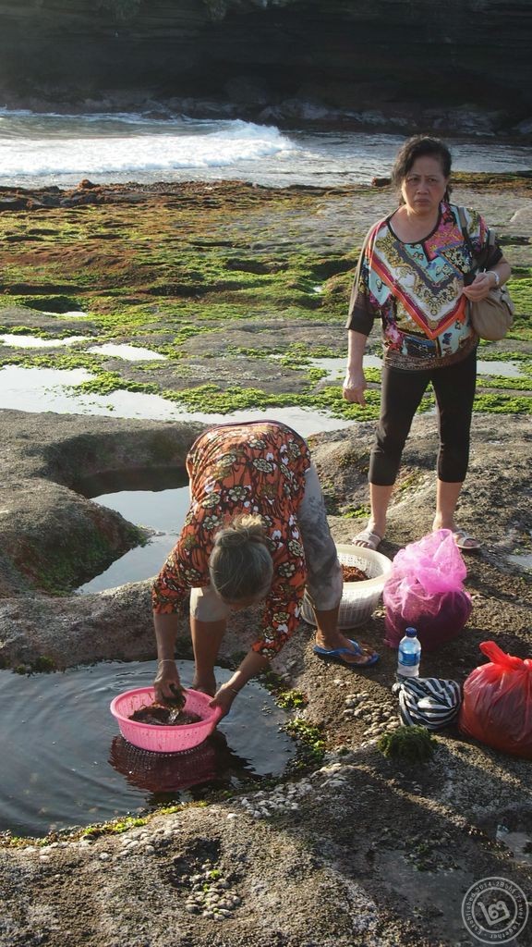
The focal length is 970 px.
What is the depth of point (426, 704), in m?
3.97
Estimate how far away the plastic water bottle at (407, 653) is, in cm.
422.7
